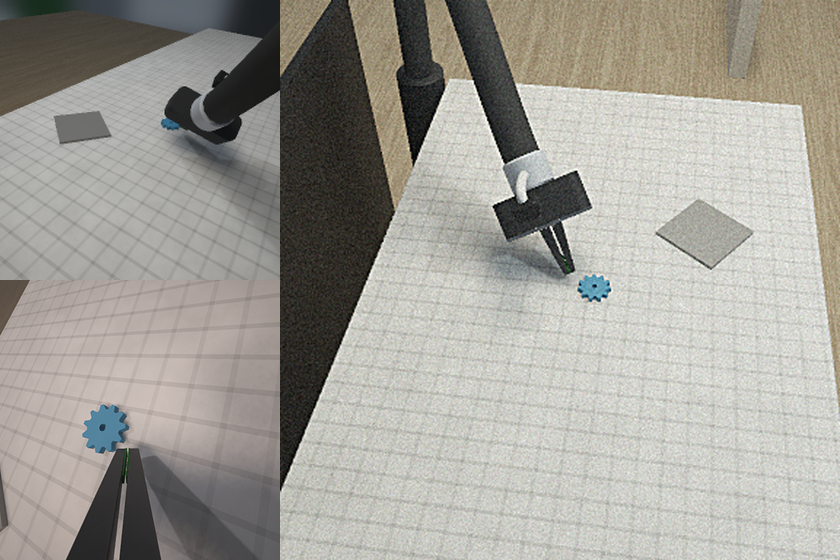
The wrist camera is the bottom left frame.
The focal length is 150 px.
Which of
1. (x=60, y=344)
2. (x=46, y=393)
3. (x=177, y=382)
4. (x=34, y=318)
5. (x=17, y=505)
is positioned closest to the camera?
(x=177, y=382)

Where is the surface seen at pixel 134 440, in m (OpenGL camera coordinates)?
(-0.005, -0.019, -0.138)

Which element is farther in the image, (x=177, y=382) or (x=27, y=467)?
(x=27, y=467)

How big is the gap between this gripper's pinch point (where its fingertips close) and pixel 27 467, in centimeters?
13.8

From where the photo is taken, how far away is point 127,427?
140 mm

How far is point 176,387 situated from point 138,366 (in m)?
0.050

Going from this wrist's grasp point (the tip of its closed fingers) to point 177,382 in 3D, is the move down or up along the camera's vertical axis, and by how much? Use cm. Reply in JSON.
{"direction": "up", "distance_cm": 5.9}

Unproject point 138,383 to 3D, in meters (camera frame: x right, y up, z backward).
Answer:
(-0.001, 0.037, -0.154)

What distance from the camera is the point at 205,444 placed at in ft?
0.379

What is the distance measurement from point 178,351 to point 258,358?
0.065 m

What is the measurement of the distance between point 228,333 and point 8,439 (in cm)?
28.6

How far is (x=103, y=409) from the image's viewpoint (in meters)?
0.151

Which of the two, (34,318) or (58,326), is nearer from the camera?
(58,326)

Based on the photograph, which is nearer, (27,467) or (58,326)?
(27,467)

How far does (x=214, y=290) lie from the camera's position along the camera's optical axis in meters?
0.153

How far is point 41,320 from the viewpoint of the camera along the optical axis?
268mm

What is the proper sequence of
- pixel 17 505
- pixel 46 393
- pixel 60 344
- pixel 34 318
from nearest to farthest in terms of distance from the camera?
pixel 17 505 → pixel 46 393 → pixel 60 344 → pixel 34 318

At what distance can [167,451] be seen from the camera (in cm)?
12.5

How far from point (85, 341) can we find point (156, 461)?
184 millimetres

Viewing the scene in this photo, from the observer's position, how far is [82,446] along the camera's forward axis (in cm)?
15.7

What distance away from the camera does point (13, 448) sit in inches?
7.76

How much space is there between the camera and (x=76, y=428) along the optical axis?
0.167m

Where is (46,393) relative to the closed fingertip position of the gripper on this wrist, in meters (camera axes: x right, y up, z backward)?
(-0.117, 0.060, -0.084)

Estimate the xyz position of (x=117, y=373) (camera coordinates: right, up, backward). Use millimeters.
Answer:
(-25, 51, -168)

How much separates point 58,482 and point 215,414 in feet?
0.535

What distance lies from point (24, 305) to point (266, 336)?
1.389ft
